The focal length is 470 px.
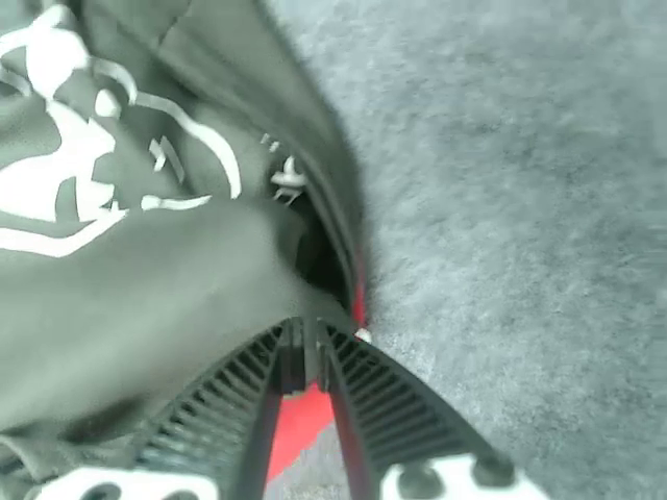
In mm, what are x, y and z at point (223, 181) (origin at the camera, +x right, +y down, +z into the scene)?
(-45, -29, 196)

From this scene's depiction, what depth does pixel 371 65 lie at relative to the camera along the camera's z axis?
233 mm

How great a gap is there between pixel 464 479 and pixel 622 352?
214 mm

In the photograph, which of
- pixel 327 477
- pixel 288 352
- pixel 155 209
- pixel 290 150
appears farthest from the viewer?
pixel 327 477

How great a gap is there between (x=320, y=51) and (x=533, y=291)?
0.162 meters

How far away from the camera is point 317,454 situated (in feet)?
0.876

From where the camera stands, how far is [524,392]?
251mm

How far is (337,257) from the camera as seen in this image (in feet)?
0.715

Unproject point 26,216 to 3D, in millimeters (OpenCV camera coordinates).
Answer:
(-111, -13, 172)

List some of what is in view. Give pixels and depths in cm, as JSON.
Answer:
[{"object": "dark shirt", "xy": [137, 271], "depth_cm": 17.3}]

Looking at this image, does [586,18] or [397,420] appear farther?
[586,18]

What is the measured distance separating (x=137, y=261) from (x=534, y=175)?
187 millimetres

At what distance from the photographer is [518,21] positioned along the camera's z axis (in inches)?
8.85

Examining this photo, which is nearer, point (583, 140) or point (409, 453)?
point (409, 453)

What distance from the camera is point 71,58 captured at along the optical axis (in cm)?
18.2

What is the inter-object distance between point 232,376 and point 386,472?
0.136 ft

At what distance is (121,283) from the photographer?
17.2cm

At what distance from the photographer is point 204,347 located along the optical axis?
0.579 feet
